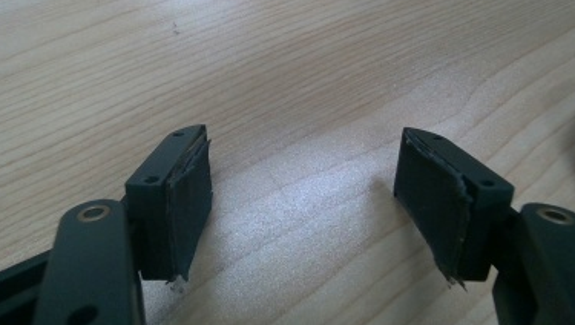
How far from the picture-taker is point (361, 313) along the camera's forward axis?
0.312ft

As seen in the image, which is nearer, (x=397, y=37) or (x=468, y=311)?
(x=468, y=311)

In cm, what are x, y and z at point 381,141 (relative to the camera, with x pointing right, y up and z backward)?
(3.3, 0.7, -11.9)

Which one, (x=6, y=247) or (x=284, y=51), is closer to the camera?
(x=6, y=247)

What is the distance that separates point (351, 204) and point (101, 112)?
92 mm

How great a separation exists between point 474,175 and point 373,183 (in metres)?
0.04

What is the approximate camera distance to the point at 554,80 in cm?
13.5

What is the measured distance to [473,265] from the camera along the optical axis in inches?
2.96

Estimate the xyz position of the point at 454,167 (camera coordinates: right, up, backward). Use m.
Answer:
(0.038, -0.001, -0.077)

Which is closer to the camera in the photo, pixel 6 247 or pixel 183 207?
pixel 183 207

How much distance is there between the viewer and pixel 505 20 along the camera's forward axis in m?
0.15

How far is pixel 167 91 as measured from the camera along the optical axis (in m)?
0.12

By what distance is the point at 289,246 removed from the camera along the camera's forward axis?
0.10 metres

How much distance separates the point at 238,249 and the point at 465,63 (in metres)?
0.12

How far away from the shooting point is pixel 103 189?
10.5cm

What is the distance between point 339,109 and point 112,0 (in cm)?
10.7

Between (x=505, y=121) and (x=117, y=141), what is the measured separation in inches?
5.54

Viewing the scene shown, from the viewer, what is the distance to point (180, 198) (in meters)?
0.07

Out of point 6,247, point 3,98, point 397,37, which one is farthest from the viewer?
point 397,37

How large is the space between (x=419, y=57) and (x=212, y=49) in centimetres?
8.4

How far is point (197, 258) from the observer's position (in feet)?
0.32

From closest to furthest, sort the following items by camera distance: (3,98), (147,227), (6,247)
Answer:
(147,227) → (6,247) → (3,98)

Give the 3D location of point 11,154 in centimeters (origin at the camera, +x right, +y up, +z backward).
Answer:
(-9.2, 0.3, -10.8)
